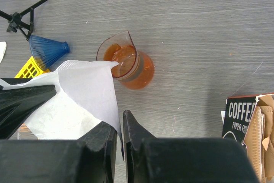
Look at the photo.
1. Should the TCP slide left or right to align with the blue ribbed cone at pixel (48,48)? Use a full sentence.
With respect to the fingers, the blue ribbed cone at pixel (48,48) is located on the left.
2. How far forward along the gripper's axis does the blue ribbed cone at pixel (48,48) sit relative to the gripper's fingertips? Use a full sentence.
Looking down the gripper's axis, the fingertips are behind the blue ribbed cone at pixel (48,48) by 27.8 centimetres.
